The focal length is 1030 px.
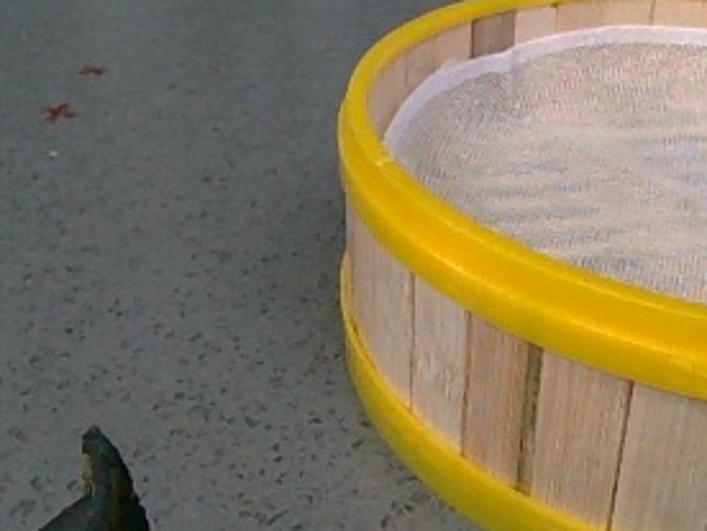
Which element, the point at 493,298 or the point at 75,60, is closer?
the point at 493,298

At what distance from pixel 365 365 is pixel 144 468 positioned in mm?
54

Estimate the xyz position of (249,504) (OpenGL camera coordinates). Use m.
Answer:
(-0.022, -0.052, -0.223)

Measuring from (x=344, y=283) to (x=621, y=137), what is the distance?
11.5 cm

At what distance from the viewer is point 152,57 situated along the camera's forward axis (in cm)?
47.5

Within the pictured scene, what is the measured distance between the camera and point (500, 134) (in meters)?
0.316

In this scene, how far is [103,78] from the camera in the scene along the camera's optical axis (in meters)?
0.455

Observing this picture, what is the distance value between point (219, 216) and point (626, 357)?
19.5cm

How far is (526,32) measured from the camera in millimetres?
329

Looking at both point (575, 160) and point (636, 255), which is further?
point (575, 160)

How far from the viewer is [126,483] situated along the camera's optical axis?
0.323 feet

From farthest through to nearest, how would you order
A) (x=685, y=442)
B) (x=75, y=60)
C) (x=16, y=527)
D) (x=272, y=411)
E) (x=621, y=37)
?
(x=75, y=60) → (x=621, y=37) → (x=272, y=411) → (x=16, y=527) → (x=685, y=442)

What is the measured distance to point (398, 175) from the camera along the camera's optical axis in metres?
0.211

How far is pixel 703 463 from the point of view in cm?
17.4

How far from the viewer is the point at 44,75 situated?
458 mm

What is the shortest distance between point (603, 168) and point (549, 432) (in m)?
0.133

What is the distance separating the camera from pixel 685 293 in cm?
24.1

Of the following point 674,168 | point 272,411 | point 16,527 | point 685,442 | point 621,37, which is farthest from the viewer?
point 621,37

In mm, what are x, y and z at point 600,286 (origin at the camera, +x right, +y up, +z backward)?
(43, -4, -174)

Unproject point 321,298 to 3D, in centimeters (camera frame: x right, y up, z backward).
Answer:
(-0.9, -1.0, -29.6)

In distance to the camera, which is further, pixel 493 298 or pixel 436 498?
pixel 436 498

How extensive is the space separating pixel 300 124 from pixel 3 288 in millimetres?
145

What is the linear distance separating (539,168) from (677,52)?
0.083 metres
